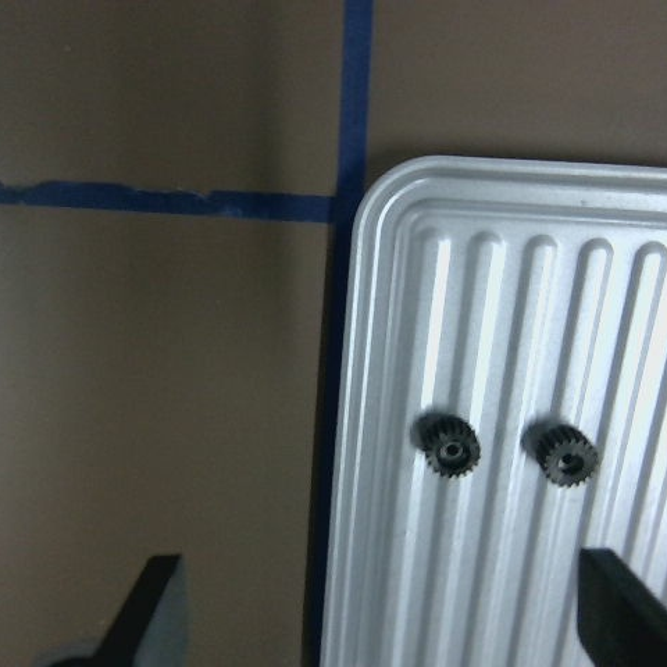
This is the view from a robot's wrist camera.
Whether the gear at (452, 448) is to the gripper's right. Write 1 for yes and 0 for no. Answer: 1
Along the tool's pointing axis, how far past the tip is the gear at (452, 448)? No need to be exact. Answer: 92 mm ahead.
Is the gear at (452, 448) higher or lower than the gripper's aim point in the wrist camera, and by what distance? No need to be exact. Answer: 3 mm up in the wrist view.
